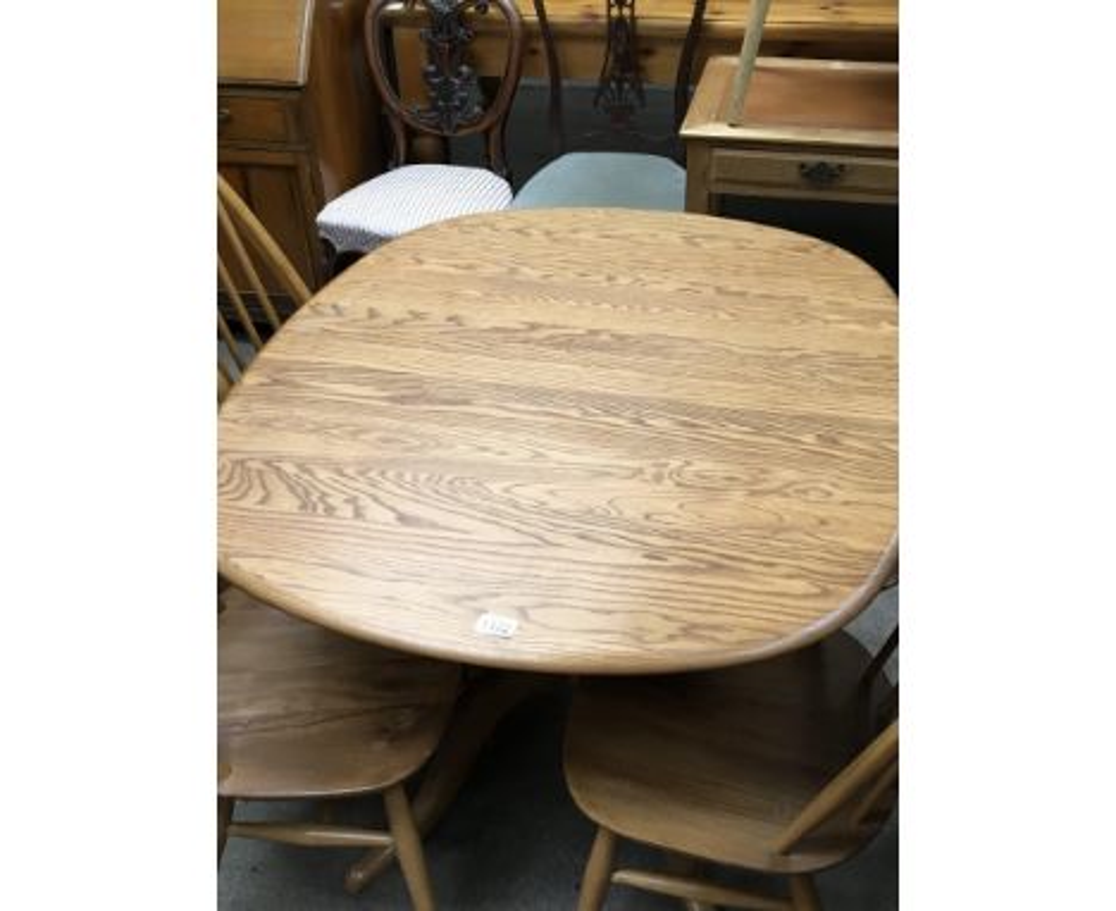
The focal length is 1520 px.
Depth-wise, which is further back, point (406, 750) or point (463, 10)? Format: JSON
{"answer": "point (463, 10)"}
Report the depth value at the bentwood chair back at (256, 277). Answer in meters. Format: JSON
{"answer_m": 2.59}
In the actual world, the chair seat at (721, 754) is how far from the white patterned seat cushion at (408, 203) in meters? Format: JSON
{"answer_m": 1.78}
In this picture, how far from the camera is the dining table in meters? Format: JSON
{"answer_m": 2.11}
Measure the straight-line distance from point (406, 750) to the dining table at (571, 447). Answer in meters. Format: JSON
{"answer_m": 0.49}
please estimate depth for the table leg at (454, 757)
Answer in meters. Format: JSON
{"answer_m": 2.58}
